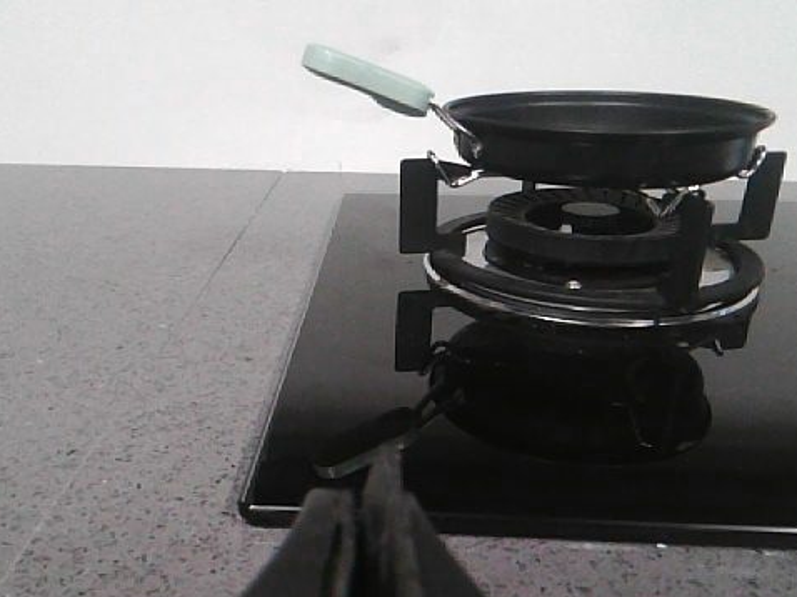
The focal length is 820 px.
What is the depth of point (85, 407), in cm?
31.9
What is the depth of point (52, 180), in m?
0.666
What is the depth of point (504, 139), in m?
0.381
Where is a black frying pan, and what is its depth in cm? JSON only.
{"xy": [622, 140], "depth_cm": 35.6}
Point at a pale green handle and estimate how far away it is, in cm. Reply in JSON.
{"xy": [392, 90], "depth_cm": 38.1}
